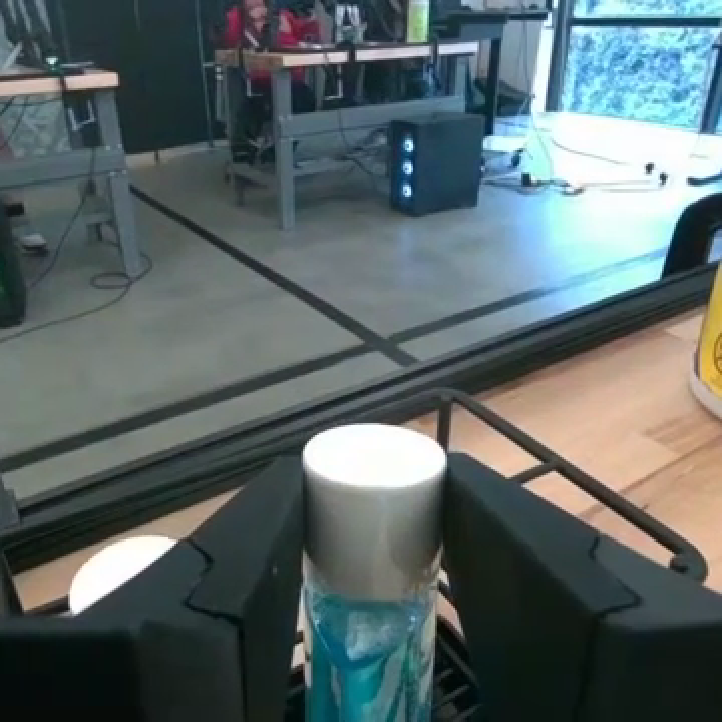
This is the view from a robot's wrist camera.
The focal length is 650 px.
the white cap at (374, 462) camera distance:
9.9 centimetres.
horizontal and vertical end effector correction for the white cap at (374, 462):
0.1 centimetres to the left, then 0.8 centimetres up.
